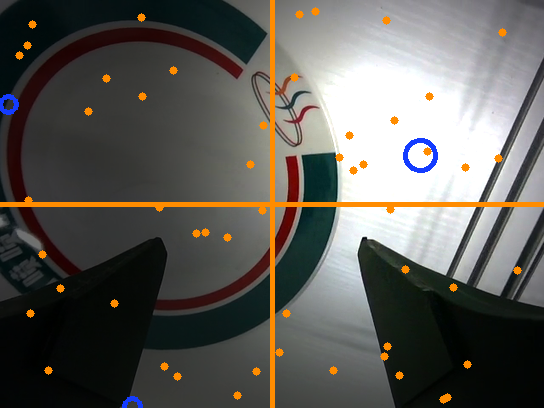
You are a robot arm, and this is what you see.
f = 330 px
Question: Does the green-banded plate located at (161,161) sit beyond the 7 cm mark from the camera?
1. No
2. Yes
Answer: 2. Yes

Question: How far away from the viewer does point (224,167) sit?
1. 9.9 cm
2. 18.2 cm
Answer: 2. 18.2 cm

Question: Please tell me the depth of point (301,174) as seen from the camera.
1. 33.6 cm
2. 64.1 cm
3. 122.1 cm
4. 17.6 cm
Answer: 4. 17.6 cm

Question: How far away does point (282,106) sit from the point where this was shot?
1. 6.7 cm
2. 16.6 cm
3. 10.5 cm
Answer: 2. 16.6 cm

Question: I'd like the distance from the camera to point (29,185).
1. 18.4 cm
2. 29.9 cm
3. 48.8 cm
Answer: 1. 18.4 cm

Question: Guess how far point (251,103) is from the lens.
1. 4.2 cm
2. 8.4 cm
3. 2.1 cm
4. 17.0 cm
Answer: 4. 17.0 cm

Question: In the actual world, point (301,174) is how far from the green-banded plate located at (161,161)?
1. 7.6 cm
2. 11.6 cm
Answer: 1. 7.6 cm

